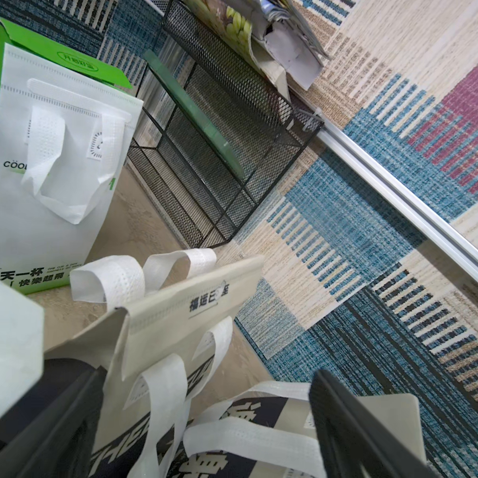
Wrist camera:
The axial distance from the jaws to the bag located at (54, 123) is 19.1 centimetres.
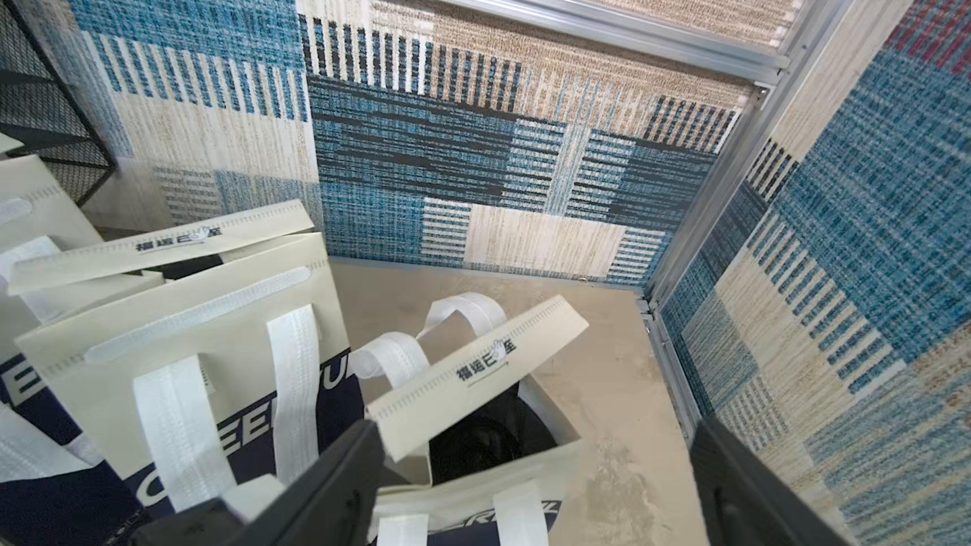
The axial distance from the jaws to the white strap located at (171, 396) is 6.9 centimetres.
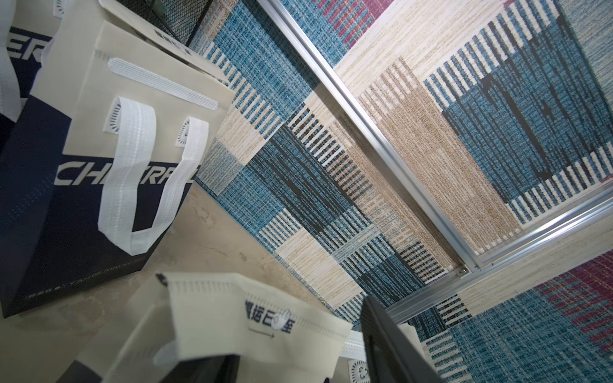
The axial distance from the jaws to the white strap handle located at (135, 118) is 10.4 centimetres.
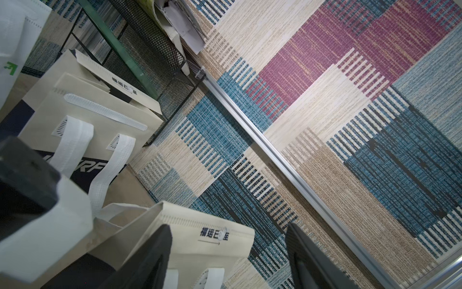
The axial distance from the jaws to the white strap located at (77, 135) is 9.5 centimetres.
